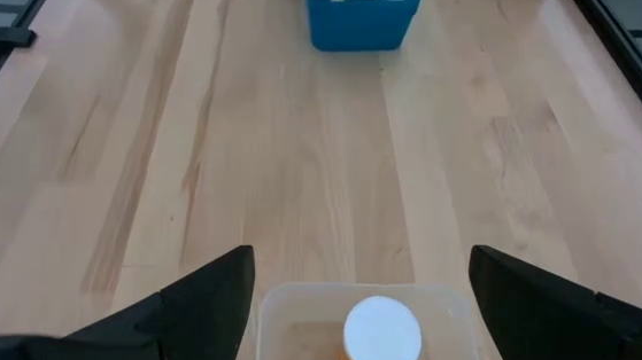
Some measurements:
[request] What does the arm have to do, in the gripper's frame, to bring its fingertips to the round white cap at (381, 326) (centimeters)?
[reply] To get to the round white cap at (381, 326): 2.1 cm to the right, 8.9 cm down and 7.7 cm forward.
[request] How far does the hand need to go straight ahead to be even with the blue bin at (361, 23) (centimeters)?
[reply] Close to 35.3 cm.
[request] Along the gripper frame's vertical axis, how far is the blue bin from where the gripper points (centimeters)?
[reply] Nudge it 9.0 cm up.
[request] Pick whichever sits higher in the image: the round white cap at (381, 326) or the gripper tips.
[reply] The gripper tips are higher in the image.
